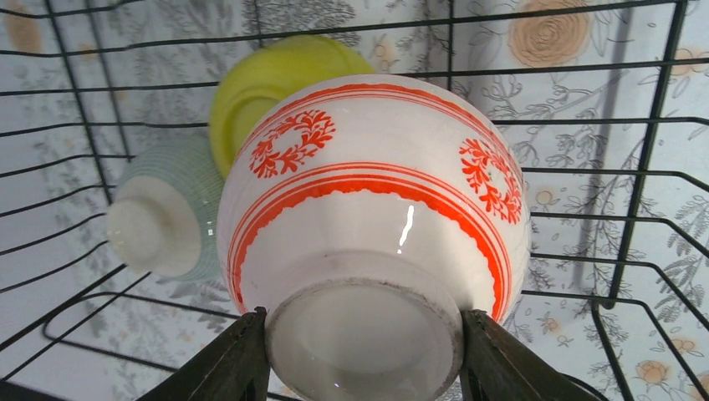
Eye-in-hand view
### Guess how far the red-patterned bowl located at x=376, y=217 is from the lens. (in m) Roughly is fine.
0.09 m

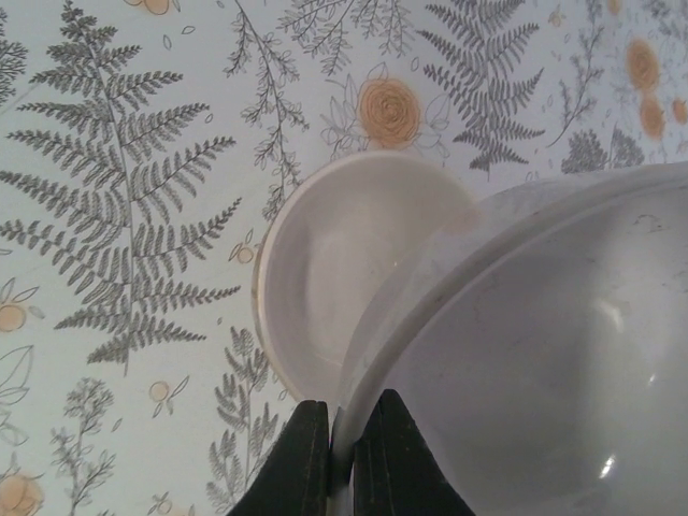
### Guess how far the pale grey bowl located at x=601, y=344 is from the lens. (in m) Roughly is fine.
0.14 m

